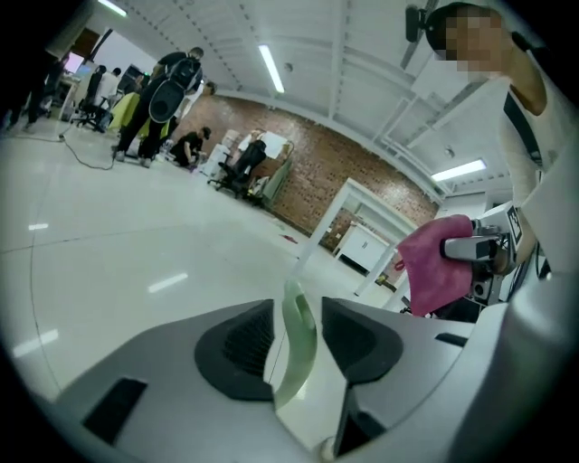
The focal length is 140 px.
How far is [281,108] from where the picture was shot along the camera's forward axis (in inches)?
110.74

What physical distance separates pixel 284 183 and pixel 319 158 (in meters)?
0.975

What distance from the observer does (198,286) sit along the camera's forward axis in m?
0.459

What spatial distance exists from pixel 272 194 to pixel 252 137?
4.633ft

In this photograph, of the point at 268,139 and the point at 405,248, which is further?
the point at 268,139

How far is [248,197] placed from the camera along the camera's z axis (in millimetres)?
2763

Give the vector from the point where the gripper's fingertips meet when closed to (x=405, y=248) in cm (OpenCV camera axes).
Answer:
(14.4, -3.0, 4.7)

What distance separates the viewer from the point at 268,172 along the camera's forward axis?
301.0 centimetres

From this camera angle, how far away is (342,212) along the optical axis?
2886 mm

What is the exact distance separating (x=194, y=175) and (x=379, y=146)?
4.033 meters

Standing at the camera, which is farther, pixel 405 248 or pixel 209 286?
pixel 209 286

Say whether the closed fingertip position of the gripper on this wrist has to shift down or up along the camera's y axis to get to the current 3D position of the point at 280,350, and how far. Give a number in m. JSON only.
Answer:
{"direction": "down", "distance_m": 0.380}

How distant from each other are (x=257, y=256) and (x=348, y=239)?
1.988m

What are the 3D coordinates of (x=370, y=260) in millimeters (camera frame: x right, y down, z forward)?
(1474, 581, 2439)

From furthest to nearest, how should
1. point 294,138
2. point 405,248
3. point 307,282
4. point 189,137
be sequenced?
point 294,138 → point 189,137 → point 307,282 → point 405,248

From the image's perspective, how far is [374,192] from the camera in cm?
273.2

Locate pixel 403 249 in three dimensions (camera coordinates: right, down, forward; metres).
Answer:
(0.150, 0.025, 0.160)

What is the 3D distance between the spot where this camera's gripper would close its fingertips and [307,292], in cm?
86.5

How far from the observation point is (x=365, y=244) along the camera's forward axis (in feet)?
7.961

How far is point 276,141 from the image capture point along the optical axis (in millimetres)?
2552

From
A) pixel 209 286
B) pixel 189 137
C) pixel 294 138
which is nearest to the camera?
pixel 209 286

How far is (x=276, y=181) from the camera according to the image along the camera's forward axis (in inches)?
100.84

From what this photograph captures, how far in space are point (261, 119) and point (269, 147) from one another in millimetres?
1275

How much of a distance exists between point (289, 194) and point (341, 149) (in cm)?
158.3

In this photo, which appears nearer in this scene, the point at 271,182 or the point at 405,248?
the point at 405,248

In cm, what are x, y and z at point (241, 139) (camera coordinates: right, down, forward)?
(-140.6, -240.7, 307.1)

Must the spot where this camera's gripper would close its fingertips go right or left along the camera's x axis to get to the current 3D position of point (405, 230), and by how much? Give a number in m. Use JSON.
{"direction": "right", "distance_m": 0.707}
